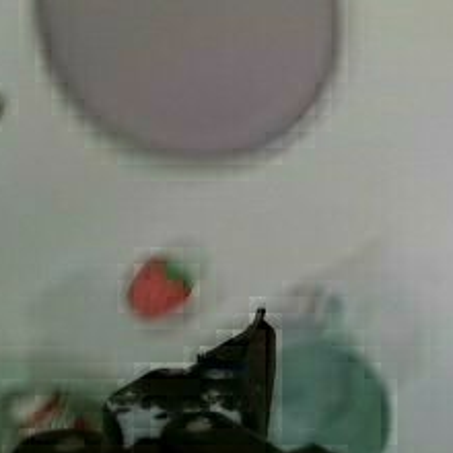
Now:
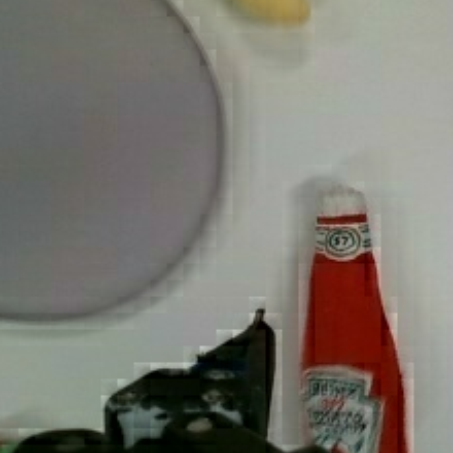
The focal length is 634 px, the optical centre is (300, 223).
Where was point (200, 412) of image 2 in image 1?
on the gripper
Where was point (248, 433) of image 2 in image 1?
on the gripper
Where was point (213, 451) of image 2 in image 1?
on the gripper
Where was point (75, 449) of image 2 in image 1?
on the gripper
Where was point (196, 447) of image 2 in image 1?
on the gripper
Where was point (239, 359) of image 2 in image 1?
on the gripper
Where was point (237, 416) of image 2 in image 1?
on the gripper
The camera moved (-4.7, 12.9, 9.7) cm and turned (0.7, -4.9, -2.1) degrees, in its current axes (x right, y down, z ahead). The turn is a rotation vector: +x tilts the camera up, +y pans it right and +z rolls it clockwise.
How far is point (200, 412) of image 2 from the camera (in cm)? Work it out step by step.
In image 1: it moves with the camera, so can't triangulate
Estimated depth ≈ 10.6 cm
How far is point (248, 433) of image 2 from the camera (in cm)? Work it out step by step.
In image 1: it moves with the camera, so can't triangulate
Estimated depth ≈ 9.9 cm
